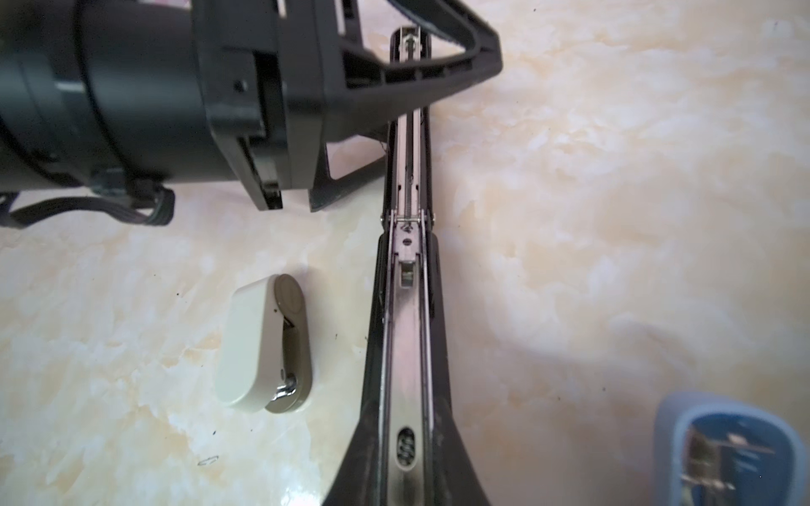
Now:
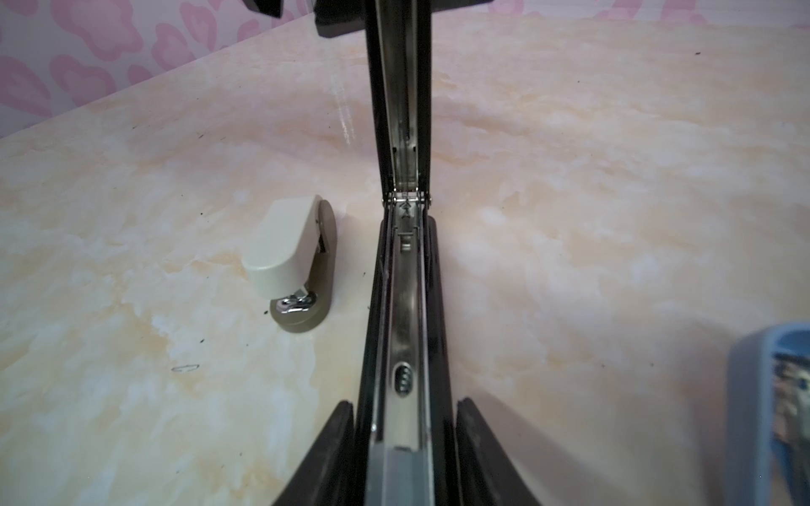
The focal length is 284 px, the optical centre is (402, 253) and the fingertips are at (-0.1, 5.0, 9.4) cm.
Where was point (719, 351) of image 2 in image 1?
[669, 363]
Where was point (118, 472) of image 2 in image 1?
out of view
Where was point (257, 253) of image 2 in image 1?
[224, 387]
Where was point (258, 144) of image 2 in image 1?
[208, 193]
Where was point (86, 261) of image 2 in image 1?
[97, 367]
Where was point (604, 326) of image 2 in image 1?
[560, 355]
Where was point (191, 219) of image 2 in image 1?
[170, 303]
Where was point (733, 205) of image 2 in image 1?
[701, 173]
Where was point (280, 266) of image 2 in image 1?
[247, 395]
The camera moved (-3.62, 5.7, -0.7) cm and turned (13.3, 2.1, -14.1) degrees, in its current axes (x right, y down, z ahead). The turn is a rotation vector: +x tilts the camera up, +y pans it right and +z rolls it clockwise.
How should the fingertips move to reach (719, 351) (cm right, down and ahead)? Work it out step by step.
Same point in image 1: (669, 363)
Lens distortion: small
Without the rotation = (669, 363) rotated by (-13.3, -2.1, 14.1) degrees = (643, 515)
Disparity in y = 515 - 351 = 164 px
Pixels from centre = 515 - 253 = 262 px
Depth = (focal length * move down - pixels from centre * move ahead) / disparity = (284 * 5.7 - 262 * (-0.7)) / 164 = (1618.8 - (-183.4)) / 164 = 1802.2 / 164 = 11.0 cm
Right of the camera ≈ 12.4 cm
Down from the camera ≈ 3.6 cm
From the fingertips = (right, down, depth) - fingertips = (12.4, 3.6, 11.0) - (-0.1, 5.0, 9.4) = (12.5, -1.4, 1.6) cm
Would closing now pinch that exact spot? no
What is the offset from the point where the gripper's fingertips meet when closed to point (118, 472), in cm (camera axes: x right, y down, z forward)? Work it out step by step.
Same point in image 1: out of view, so can't triangulate
Depth by eye ≈ 10.6 cm
Right of the camera ≈ -10.7 cm
Down from the camera ≈ 7.7 cm
From the fingertips = (right, down, depth) - fingertips = (-10.7, 7.7, 10.6) - (-0.1, 5.0, 9.4) = (-10.6, 2.7, 1.2) cm
Would closing now pinch that exact spot? no
